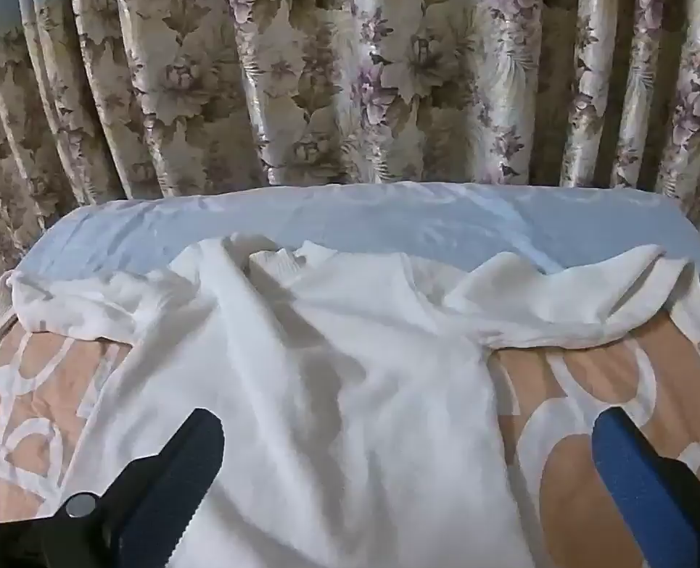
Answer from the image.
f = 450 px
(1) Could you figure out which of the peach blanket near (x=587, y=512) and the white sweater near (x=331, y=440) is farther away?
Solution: It would be the white sweater.
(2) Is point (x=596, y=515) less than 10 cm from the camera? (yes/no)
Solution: no
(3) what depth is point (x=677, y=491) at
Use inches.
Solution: It's roughly 2.4 in from the lens.
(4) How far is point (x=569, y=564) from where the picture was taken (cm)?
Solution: Somewhere near 22.7 cm.
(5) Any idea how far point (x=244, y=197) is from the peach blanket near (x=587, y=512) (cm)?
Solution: Looks like 60.2 cm.
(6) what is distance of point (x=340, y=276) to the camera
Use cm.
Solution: 46.3 cm, roughly.
